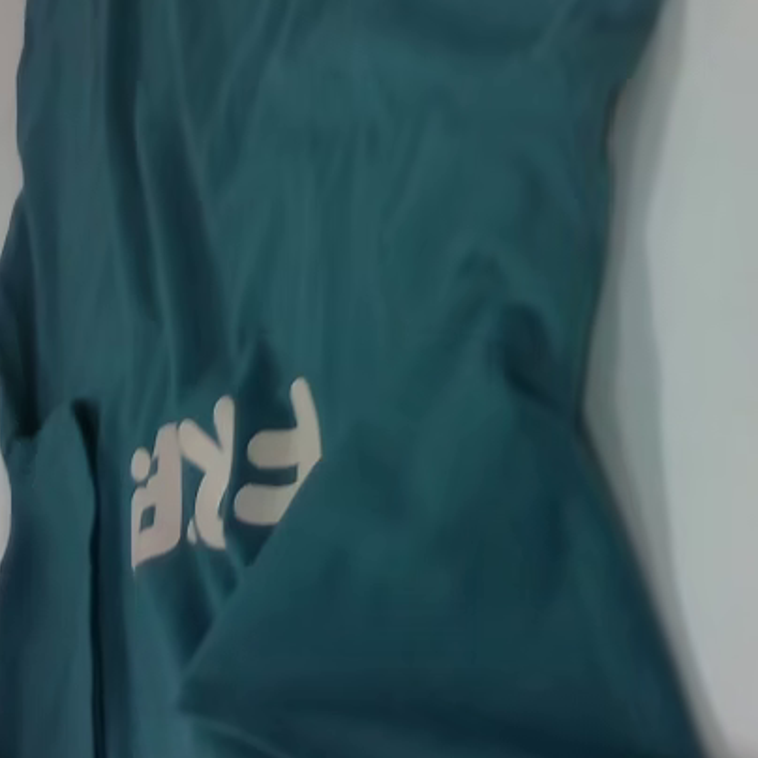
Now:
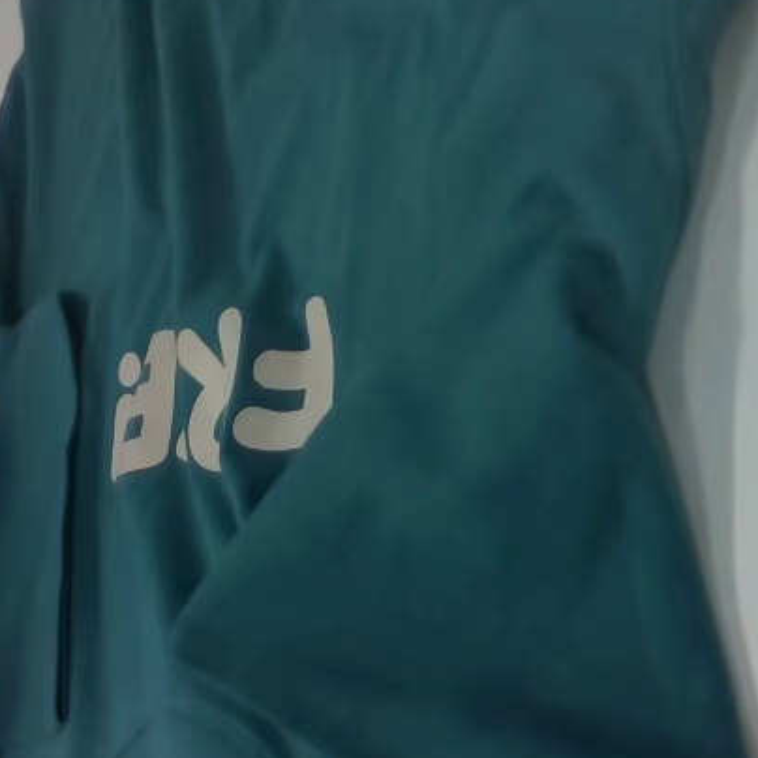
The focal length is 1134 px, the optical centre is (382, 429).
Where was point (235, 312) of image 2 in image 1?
[228, 400]
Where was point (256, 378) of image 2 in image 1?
[250, 458]
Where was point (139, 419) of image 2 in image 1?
[152, 509]
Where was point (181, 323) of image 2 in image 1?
[181, 416]
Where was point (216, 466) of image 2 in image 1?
[221, 543]
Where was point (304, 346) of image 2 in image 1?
[293, 424]
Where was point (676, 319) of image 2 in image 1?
[602, 364]
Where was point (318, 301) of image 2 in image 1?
[301, 381]
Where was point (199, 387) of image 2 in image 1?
[202, 472]
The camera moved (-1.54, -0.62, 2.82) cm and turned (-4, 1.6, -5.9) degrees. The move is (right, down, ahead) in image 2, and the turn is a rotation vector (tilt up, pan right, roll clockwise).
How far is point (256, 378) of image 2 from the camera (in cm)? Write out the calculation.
Same point in image 1: (250, 458)
Lens distortion: small
With the camera's turn undone = (250, 458) rotated by (4, -1.6, 5.9) degrees = (219, 363)
Parallax in x = 219 - 256 = -37 px
Pixels from centre = 219 - 382 = -163 px
Depth = (focal length * move right - pixels from centre * move ahead) / parallax = (1134 * (-1.54) - (-163) * 2.82) / (-37) = (-1746.36 - (-459.66)) / (-37) = -1286.7 / (-37) = 34.8 cm
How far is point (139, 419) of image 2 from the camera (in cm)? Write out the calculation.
Same point in image 1: (152, 509)
Lens distortion: small
With the camera's turn undone = (152, 509) rotated by (4, -1.6, 5.9) degrees = (116, 404)
Parallax in x = 116 - 139 = -23 px
Pixels from centre = 116 - 382 = -266 px
Depth = (focal length * move right - pixels from centre * move ahead) / parallax = (1134 * (-1.54) - (-266) * 2.82) / (-23) = (-1746.36 - (-750.12)) / (-23) = -996.24 / (-23) = 43.3 cm
